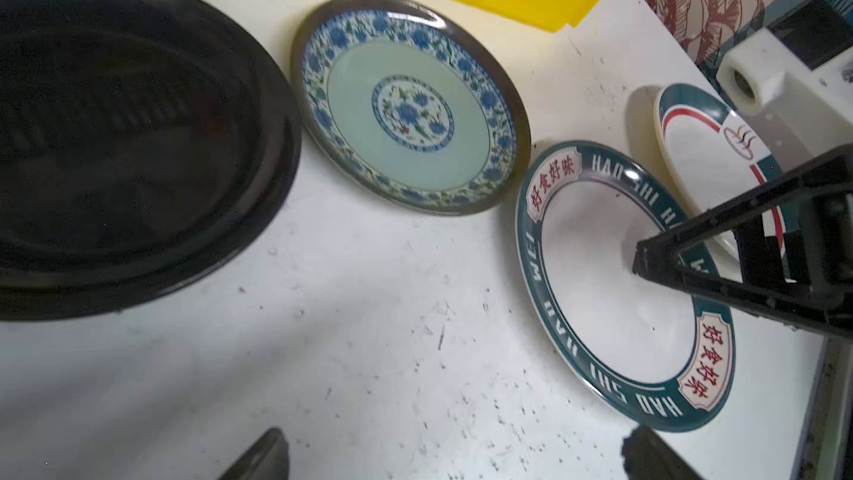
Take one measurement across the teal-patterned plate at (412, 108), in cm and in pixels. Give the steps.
Physical span ≈ 14.6 cm
Edge pixels: (309, 17), (507, 190)
Apparent span = √((507 - 309)² + (190 - 17)²) = 263 px
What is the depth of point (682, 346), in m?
0.267
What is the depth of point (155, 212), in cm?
16.1
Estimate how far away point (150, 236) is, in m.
0.155
